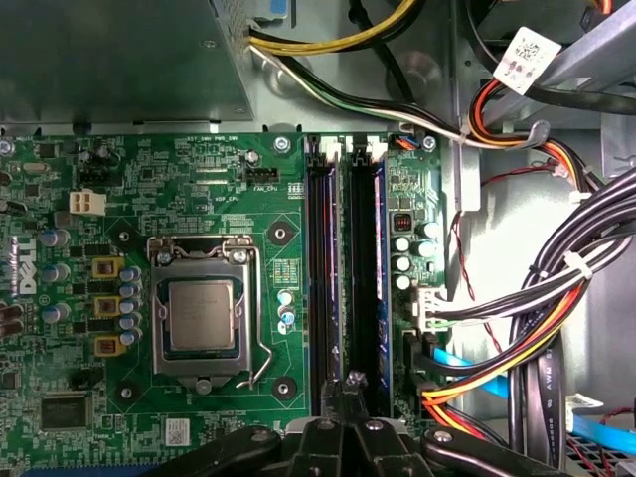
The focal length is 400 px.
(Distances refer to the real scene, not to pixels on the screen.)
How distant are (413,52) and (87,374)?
230 millimetres

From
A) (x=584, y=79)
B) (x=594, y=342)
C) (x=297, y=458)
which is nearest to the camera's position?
(x=297, y=458)

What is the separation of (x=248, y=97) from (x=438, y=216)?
0.346ft

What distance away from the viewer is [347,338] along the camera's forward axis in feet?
0.618

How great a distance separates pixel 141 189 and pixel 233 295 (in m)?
0.068

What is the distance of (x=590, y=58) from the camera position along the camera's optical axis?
110 mm

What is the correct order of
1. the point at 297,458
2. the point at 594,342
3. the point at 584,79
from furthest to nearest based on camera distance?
1. the point at 594,342
2. the point at 584,79
3. the point at 297,458

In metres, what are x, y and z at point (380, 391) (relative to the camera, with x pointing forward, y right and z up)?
(0.183, 0.029, -0.068)

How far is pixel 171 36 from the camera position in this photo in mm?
121

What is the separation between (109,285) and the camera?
0.614ft

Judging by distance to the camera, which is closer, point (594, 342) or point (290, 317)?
point (290, 317)

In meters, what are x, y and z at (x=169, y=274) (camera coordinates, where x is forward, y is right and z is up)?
(0.185, -0.069, -0.015)

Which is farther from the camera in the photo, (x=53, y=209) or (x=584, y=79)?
(x=53, y=209)

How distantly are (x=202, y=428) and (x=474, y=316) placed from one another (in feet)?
0.447

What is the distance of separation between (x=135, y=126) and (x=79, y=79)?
4.9cm

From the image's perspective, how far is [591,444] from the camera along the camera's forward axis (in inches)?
6.26

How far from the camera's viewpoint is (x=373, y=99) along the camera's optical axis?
19.3 centimetres

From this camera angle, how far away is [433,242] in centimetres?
18.9

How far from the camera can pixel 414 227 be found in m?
0.192

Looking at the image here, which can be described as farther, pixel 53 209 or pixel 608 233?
pixel 53 209

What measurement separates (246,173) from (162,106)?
0.048 metres

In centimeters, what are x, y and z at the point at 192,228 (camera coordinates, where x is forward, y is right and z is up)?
(19.1, -6.0, 0.8)

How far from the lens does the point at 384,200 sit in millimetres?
171
